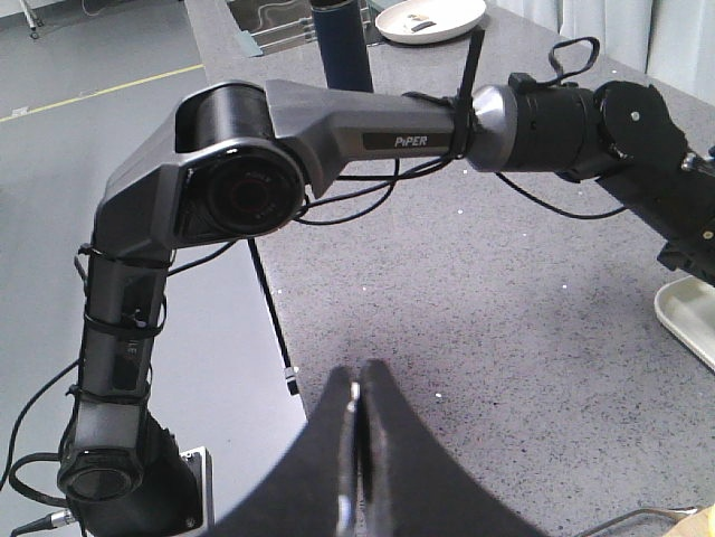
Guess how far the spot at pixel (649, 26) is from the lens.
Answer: 82.0 centimetres
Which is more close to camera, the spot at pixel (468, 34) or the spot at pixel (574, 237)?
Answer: the spot at pixel (574, 237)
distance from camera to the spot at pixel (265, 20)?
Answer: 141.7 centimetres
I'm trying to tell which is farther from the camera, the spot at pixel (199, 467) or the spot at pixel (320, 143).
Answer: the spot at pixel (199, 467)
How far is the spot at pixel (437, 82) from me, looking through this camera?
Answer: 95.2 centimetres
